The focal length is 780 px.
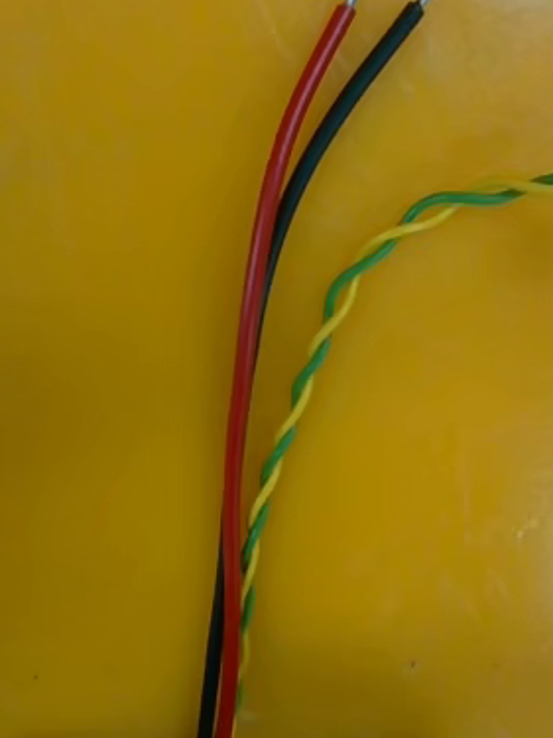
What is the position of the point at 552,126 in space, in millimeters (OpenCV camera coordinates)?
(28, -25, 83)

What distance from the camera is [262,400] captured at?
8.9 centimetres

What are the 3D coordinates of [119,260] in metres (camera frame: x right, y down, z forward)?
(-0.017, -0.012, 0.084)

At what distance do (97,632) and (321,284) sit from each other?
52mm

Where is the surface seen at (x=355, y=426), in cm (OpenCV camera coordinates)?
(0.9, 0.7, 9.1)

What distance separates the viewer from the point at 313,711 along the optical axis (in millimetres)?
101

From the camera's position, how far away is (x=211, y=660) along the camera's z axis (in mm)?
96

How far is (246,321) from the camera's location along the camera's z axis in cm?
8.4

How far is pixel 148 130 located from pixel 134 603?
56 millimetres

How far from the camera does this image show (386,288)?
8.7 cm

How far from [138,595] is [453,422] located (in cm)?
4.4

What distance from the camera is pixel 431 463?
9.2cm

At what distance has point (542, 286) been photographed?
0.088 m

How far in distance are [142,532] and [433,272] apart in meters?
0.045

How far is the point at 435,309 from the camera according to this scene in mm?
88

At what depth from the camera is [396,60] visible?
0.080 metres

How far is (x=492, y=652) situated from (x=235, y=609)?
0.034m
